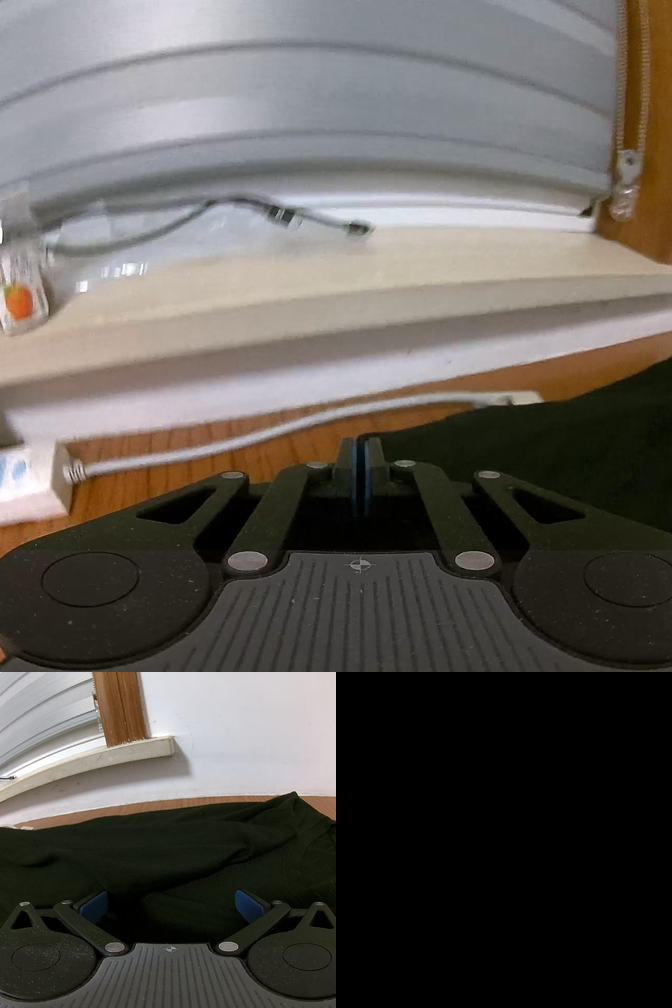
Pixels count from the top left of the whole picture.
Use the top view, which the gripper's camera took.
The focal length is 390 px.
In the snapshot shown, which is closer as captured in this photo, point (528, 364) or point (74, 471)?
point (74, 471)

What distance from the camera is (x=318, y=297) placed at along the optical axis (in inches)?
8.55

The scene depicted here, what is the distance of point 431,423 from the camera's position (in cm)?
26.3

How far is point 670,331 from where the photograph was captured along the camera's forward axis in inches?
16.23

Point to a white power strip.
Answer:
(6, 486)

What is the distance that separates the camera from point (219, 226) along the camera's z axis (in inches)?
10.26

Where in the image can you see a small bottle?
(17,279)

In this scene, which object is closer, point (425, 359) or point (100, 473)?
point (100, 473)

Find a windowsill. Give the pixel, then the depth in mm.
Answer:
(353,289), 223 mm

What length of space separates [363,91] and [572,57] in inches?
10.08

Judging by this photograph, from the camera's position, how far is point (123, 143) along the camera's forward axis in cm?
23.8

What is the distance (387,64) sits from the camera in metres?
0.261

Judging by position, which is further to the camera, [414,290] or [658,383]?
[658,383]

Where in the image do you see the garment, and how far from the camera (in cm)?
(611, 456), 22.2 cm

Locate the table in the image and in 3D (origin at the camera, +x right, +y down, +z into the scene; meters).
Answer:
(156, 444), at (-0.136, 0.080, 0.259)

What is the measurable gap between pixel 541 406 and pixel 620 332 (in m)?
0.224

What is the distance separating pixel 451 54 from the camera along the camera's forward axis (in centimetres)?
26.5

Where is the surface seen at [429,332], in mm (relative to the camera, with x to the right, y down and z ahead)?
(74, -3, 304)

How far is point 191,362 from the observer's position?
0.264 metres

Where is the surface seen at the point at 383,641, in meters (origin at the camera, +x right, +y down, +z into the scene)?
(0.006, 0.040, 0.039)

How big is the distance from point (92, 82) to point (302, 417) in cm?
32.1

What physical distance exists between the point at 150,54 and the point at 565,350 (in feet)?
1.573
